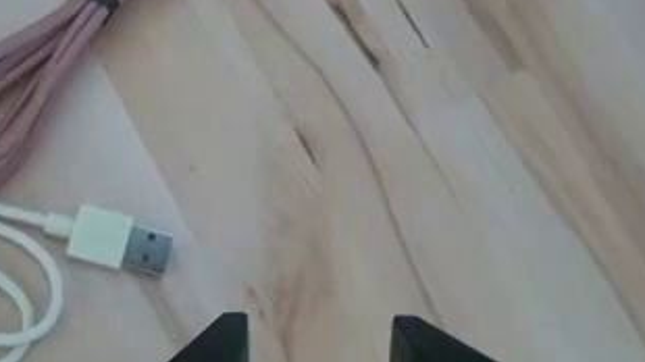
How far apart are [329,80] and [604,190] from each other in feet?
0.333

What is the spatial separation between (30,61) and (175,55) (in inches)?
1.71

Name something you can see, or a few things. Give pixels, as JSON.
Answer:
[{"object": "pink cable", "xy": [80, 36]}]

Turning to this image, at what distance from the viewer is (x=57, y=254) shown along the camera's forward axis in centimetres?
18.6

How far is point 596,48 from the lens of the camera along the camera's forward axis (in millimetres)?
259

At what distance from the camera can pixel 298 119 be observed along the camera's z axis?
218 millimetres

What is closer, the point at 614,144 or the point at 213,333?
the point at 213,333

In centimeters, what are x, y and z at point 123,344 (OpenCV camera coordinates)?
(-5.5, 4.5, 18.3)

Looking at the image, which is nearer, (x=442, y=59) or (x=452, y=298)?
(x=452, y=298)

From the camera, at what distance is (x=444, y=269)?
8.56 inches

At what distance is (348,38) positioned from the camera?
0.232m

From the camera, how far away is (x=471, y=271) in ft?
0.721

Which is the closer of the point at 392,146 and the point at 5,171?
the point at 5,171

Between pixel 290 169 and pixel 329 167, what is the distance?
0.013 meters

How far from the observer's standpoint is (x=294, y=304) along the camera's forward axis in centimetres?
20.0

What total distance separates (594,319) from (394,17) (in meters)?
0.119

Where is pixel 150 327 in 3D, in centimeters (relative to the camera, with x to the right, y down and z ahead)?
(-4.8, 4.1, 18.7)

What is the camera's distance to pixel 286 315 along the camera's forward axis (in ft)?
0.652
